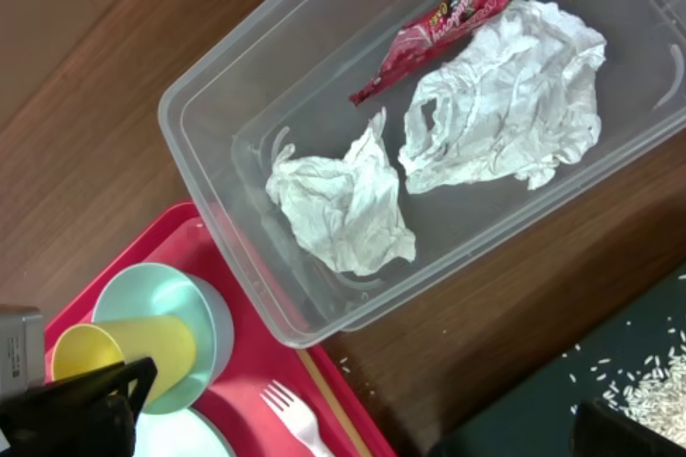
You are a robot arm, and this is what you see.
TCP-closest the small light blue dish located at (151,290) or the fork: fork
Image vertical correction to aim the gripper at the red wrapper: up
lateral correction for the red wrapper: right
L/R offset from the gripper to the cup located at (94,345) (centimetres): left 18.4
